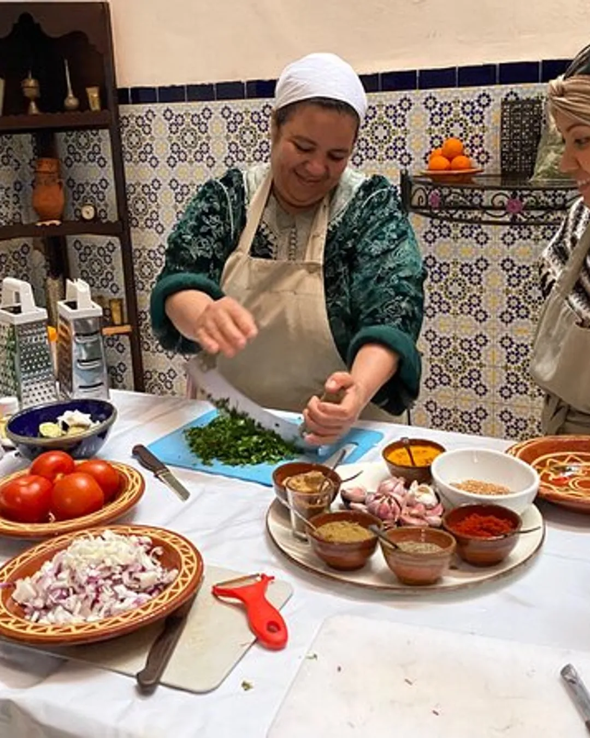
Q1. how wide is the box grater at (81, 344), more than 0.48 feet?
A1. no

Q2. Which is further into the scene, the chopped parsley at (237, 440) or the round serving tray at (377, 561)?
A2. the chopped parsley

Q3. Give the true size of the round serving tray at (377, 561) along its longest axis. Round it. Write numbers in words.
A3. one foot

